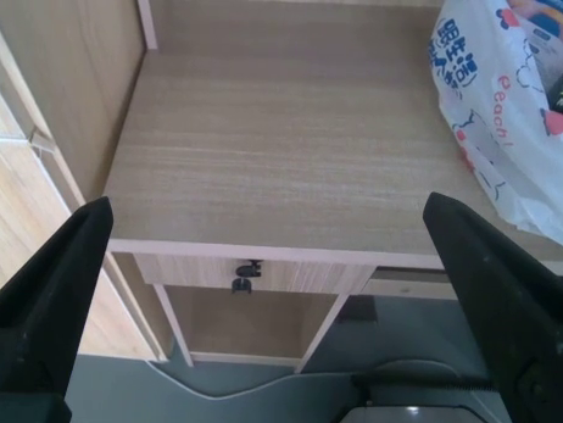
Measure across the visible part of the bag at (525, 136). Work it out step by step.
Actual size ≈ 10.3 cm
Endpoints: (474, 174), (559, 113)
Size in the image = √((559 − 474)² + (174 − 113)²) = 105 px
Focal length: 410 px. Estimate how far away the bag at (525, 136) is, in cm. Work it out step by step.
Distance = focal length × actual size / size in the image = 410 × 10.3 / 105 = 40.2 cm
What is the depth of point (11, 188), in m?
0.399
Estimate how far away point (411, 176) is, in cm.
45.1
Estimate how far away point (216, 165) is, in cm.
45.9
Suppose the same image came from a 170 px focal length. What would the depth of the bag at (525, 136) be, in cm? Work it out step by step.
Distance = focal length × actual size / size in the image = 170 × 10.3 / 105 = 16.7 cm
